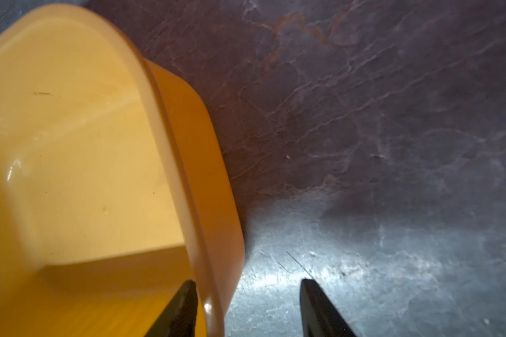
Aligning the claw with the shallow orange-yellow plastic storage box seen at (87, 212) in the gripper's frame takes 13 cm to the left and 2 cm down.
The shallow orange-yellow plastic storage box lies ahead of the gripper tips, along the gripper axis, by 8 cm.
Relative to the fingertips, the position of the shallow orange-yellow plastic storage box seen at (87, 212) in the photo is higher.
